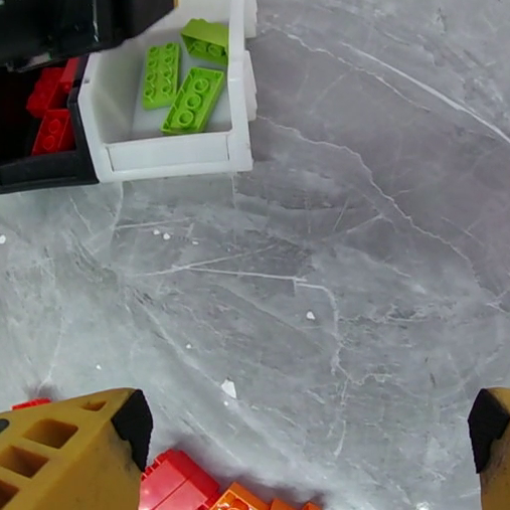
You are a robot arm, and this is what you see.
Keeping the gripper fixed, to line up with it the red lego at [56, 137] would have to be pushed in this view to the right.
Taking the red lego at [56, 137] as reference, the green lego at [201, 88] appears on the right side in the photo.
